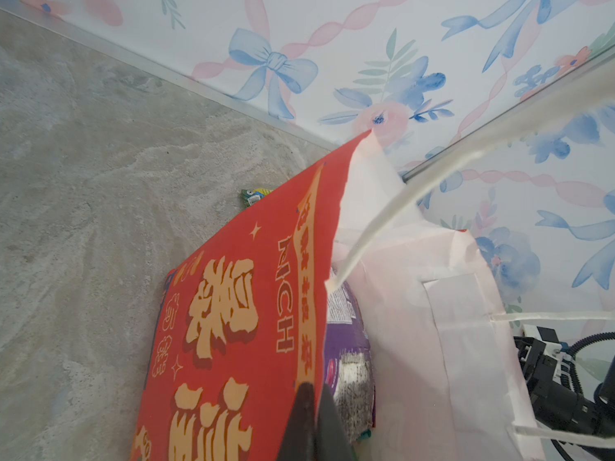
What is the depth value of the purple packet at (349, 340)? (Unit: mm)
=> 189 mm.
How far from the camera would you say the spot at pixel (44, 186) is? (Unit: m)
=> 0.272 m.
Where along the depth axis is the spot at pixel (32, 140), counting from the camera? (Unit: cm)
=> 27.9 cm.
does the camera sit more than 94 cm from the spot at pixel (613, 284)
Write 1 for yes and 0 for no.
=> 0
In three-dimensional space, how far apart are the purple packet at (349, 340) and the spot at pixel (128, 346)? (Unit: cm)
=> 21.6 cm.
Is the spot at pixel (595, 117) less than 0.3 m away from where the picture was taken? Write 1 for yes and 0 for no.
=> 0
